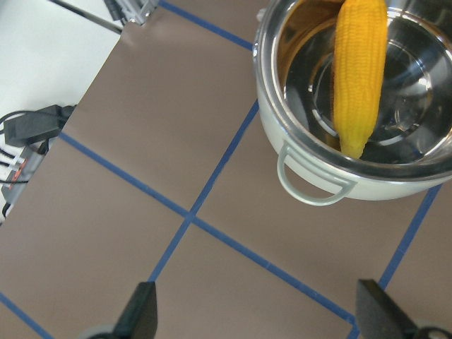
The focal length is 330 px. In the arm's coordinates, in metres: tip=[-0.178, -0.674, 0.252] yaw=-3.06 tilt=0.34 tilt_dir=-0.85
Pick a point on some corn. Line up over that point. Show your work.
Corn: pixel (361, 28)
Where the gripper would land: (280, 250)
Error right in the picture ≈ 0.095 m
Error up in the picture ≈ 0.226 m
Picture right, in the arm's axes = (cos(yaw), sin(yaw)) = (cos(-3.06), sin(-3.06)) = (-0.997, -0.082)
Picture up, in the arm's axes = (-sin(yaw), cos(yaw)) = (0.082, -0.997)
Move = error right * picture right + error up * picture up = 0.095 * (-0.997, -0.082) + 0.226 * (0.082, -0.997) = (-0.076, -0.233) m
Goal = tip + move = (-0.178, -0.674) + (-0.076, -0.233) = (-0.254, -0.907) m
Length of the move = sqrt((-0.076)^2 + (-0.233)^2) = 0.245 m
Lined up before moving (within 0.02 m)? 0.245 >= 0.02, so no
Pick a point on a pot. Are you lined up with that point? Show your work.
Pot: pixel (304, 63)
Where the gripper would land: (280, 250)
Error right in the picture ≈ 0.038 m
Error up in the picture ≈ 0.214 m
Picture right, in the arm's axes = (cos(yaw), sin(yaw)) = (cos(-3.06), sin(-3.06)) = (-0.997, -0.082)
Picture up, in the arm's axes = (-sin(yaw), cos(yaw)) = (0.082, -0.997)
Move = error right * picture right + error up * picture up = 0.038 * (-0.997, -0.082) + 0.214 * (0.082, -0.997) = (-0.020, -0.216) m
Goal = tip + move = (-0.178, -0.674) + (-0.020, -0.216) = (-0.198, -0.890) m
Length of the move = sqrt((-0.020)^2 + (-0.216)^2) = 0.217 m
Lined up (within 0.02 m)? 0.217 >= 0.02, so no
